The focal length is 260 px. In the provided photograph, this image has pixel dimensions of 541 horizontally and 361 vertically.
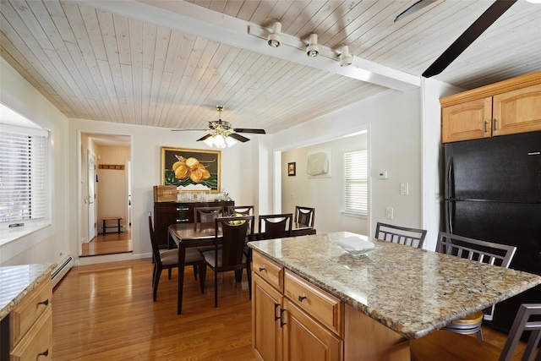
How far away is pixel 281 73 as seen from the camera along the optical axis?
8.07ft

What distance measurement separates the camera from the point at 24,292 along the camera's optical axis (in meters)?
1.15

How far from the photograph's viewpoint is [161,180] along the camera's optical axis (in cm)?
485

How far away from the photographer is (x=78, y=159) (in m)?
4.18

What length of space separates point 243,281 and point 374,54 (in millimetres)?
3084

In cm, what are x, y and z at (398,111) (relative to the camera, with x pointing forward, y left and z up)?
(284, -143, 77)

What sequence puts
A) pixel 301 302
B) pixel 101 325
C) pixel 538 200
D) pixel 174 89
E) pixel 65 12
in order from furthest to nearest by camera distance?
pixel 174 89 > pixel 101 325 > pixel 538 200 > pixel 65 12 > pixel 301 302

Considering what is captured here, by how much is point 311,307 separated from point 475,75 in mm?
2770

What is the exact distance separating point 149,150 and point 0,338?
4103mm

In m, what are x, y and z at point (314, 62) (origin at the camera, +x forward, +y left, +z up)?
(2.05, -0.35, 0.94)

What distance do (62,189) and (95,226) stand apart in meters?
2.87

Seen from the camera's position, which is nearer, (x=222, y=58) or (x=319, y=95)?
(x=222, y=58)

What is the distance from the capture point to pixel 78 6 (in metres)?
1.54

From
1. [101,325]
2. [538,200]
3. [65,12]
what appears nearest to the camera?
[65,12]

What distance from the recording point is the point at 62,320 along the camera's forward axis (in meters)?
2.50

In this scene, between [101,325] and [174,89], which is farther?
[174,89]

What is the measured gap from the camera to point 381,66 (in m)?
2.31

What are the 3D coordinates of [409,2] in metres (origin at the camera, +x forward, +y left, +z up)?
(1.50, -0.82, 1.04)

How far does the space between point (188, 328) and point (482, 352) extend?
220 cm

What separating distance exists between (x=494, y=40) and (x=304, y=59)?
1389 millimetres

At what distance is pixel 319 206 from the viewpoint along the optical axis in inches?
215

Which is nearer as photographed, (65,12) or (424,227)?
(65,12)

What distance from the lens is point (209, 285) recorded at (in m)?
3.41
